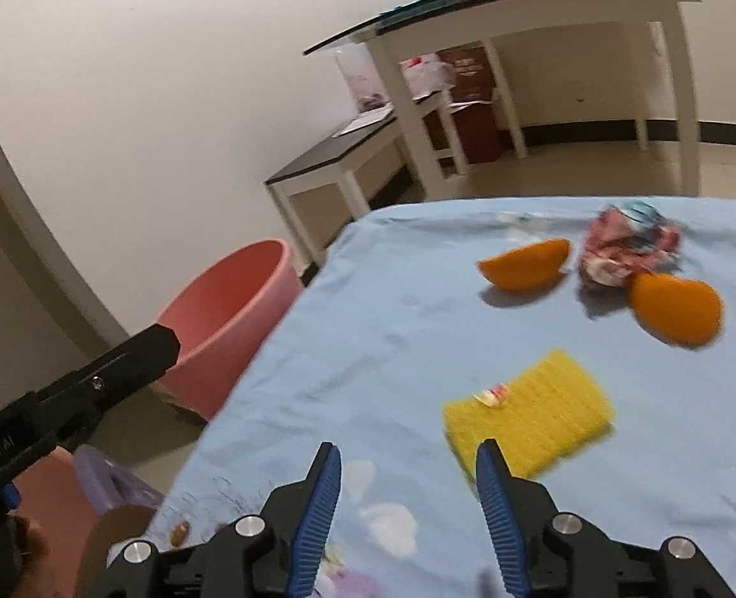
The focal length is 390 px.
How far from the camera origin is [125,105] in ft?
2.641

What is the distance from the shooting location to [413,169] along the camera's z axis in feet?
6.378

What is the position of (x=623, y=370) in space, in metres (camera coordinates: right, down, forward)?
(0.140, 0.036, 0.182)

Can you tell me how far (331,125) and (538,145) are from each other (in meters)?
1.017

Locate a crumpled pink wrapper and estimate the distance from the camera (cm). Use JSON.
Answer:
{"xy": [628, 245], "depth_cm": 21.8}

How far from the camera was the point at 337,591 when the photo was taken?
15.2cm

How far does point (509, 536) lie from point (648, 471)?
0.385 ft

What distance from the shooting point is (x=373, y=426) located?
9.11 inches

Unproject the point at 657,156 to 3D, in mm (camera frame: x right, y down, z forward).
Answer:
(1199, -668, 1279)

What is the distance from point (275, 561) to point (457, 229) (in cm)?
33.2

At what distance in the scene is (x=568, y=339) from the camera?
8.57 inches

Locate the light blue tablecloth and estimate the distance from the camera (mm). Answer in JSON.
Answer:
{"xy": [734, 463], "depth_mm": 108}

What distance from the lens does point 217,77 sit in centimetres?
103.5

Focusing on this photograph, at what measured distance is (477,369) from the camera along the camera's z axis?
0.233m

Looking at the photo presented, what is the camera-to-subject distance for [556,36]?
1350 mm

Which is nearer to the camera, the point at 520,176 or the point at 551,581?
the point at 551,581

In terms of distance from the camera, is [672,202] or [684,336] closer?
[684,336]

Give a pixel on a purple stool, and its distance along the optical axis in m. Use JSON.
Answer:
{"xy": [106, 482], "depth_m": 0.469}

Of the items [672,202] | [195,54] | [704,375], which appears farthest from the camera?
[195,54]

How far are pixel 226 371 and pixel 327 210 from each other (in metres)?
1.185

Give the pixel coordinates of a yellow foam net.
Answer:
(532, 421)
